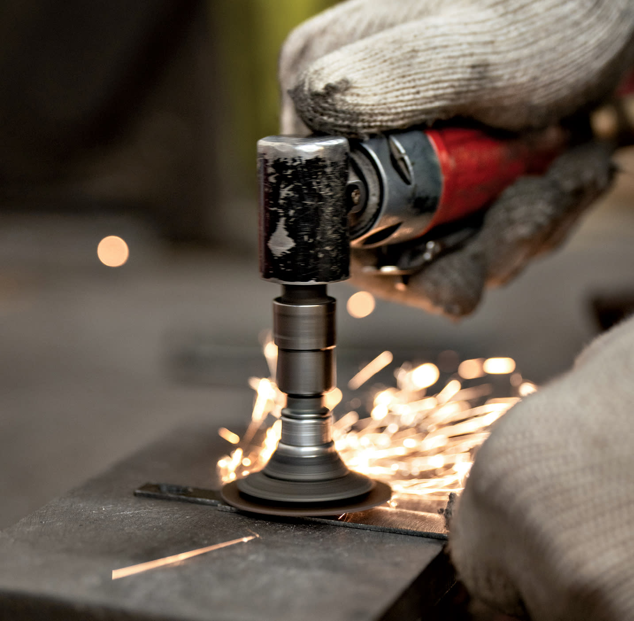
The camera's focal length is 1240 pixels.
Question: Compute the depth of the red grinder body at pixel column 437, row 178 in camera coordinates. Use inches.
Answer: 16.0 inches

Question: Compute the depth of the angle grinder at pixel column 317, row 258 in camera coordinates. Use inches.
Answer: 14.1 inches

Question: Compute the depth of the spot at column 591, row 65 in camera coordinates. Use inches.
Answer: 18.0 inches

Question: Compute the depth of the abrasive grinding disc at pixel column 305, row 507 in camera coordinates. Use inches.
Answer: 14.4 inches

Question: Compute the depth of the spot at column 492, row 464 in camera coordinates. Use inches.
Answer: 12.6 inches

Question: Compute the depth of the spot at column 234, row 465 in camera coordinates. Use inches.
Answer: 16.9 inches

